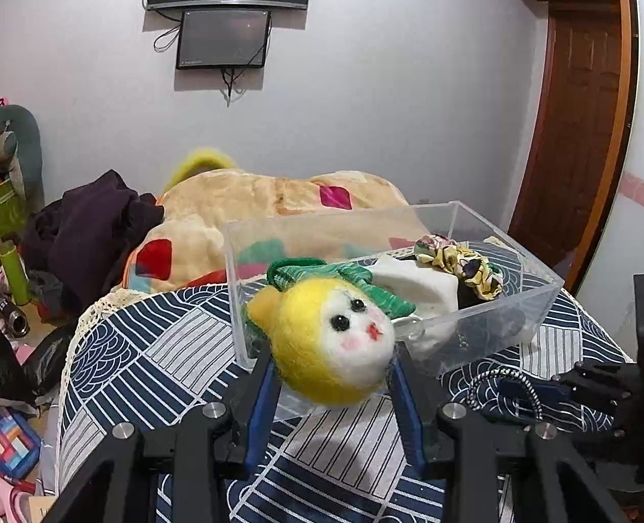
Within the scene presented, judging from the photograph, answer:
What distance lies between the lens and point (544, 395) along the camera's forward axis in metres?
0.167

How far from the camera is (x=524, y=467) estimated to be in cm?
5.4

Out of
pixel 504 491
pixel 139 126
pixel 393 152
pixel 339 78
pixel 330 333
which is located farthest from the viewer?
pixel 393 152

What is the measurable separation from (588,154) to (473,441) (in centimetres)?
220.6

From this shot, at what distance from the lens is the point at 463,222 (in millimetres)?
325

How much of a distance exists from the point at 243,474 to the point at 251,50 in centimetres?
145.8

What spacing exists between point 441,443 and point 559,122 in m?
2.382

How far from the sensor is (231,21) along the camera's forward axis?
1.017 metres

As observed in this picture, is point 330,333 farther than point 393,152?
No

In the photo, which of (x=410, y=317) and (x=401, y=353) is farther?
(x=410, y=317)

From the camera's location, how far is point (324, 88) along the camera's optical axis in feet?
4.497

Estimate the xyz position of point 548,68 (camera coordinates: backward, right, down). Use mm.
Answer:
(-1492, 1592, -1408)

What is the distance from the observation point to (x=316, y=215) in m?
0.293

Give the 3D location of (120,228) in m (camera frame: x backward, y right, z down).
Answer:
(-0.543, -0.409, -0.070)

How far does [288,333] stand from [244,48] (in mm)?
1416

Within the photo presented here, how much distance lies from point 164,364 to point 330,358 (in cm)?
19.5

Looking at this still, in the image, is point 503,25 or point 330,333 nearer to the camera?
point 330,333

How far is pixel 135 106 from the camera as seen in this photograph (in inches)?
44.29

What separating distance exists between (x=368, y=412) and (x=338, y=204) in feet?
2.034

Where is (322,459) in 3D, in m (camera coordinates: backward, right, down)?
(-0.169, -0.001, 0.123)

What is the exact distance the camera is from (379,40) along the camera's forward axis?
1301mm

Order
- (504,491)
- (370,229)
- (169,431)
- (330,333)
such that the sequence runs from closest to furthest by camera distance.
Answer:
(169,431) → (330,333) → (504,491) → (370,229)

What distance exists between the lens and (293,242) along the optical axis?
0.982 feet
